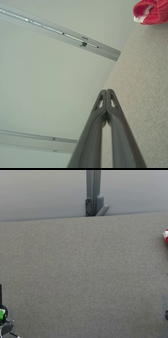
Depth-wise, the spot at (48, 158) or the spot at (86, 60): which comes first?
the spot at (86, 60)

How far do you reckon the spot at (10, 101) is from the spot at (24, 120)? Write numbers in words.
twenty-three centimetres

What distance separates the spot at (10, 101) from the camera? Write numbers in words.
ninety-nine centimetres

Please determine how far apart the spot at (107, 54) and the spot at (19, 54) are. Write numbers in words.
fifty-five centimetres

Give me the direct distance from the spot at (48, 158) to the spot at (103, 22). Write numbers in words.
one hundred twenty-one centimetres

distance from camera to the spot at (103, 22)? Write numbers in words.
sixty-four centimetres

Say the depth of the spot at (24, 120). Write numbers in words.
one hundred eleven centimetres

